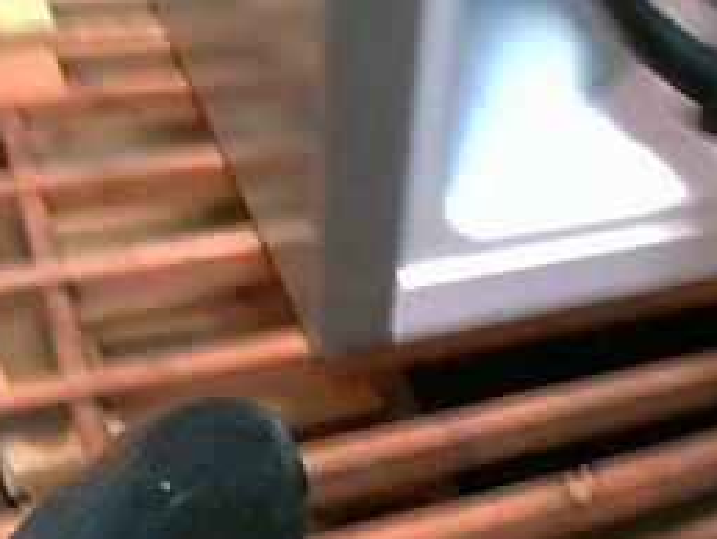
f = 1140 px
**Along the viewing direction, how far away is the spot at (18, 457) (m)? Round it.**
About 0.30 m

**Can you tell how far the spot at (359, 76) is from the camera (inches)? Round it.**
About 10 in

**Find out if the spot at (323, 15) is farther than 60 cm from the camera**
No

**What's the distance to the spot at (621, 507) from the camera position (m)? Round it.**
About 0.29 m

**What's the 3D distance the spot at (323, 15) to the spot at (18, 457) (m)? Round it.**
About 0.14 m

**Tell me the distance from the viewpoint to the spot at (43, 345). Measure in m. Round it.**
About 0.34 m

